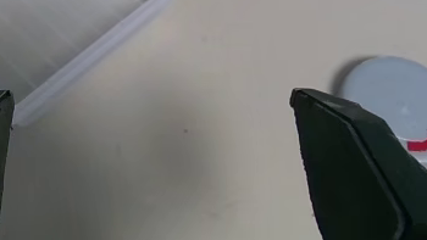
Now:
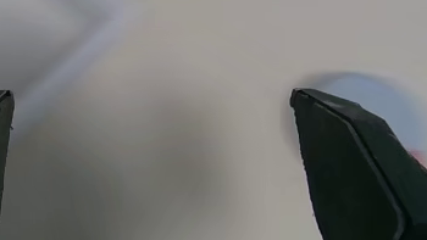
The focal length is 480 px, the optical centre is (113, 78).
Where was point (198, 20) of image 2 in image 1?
[250, 4]
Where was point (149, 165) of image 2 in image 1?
[194, 141]
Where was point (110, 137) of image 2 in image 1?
[157, 110]
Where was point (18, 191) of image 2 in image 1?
[65, 154]
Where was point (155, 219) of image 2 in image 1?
[197, 194]
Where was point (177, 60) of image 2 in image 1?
[227, 42]
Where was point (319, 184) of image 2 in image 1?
on the gripper
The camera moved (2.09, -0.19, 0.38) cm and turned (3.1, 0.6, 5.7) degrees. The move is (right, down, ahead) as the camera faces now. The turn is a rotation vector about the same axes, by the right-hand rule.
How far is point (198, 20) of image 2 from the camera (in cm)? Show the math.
In image 1: (250, 4)
Lens distortion: small
Without the rotation = (250, 4) rotated by (-3.1, -0.6, -5.7) degrees = (237, 18)
Disparity in x = 237 - 198 = 39 px
Pixels from centre = 237 - 113 = 124 px
Depth = (focal length * move right - pixels from centre * move ahead) / disparity = (480 * 2.09 - 124 * 0.38) / 39 = (1003.2 - 47.12) / 39 = 956.08 / 39 = 24.5 cm
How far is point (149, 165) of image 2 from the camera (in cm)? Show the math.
In image 1: (194, 141)
Lens distortion: small
Without the rotation = (194, 141) rotated by (-3.1, -0.6, -5.7) degrees = (197, 159)
Disparity in x = 197 - 149 = 48 px
Pixels from centre = 197 - 113 = 84 px
Depth = (focal length * move right - pixels from centre * move ahead) / disparity = (480 * 2.09 - 84 * 0.38) / 48 = (1003.2 - 31.92) / 48 = 971.28 / 48 = 20.2 cm
